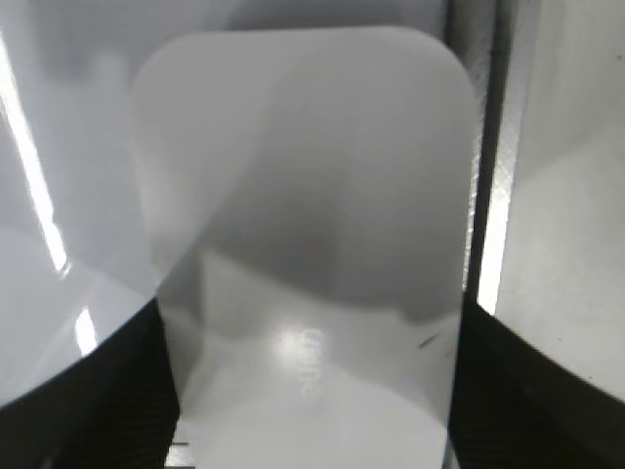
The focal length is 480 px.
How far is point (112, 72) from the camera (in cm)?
11.1
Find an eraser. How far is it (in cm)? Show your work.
Position in the image: (303, 194)
Opposite edges: (155, 247), (464, 247)
Apparent size = 464 - 155 = 309 px
Real size ≈ 5.8 cm
Depth = focal length × real size / apparent size = 480 × 5.8 / 309 = 9.0 cm
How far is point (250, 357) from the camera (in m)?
0.100
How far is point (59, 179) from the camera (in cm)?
12.3
